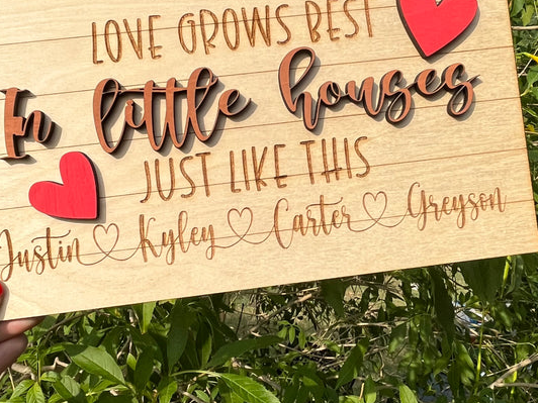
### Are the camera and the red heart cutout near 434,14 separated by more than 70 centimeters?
No.

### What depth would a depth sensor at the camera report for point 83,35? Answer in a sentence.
The distance between the lens and point 83,35 is 38 centimeters.

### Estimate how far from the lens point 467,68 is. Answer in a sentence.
Seen from the camera, point 467,68 lies at a depth of 39 centimeters.

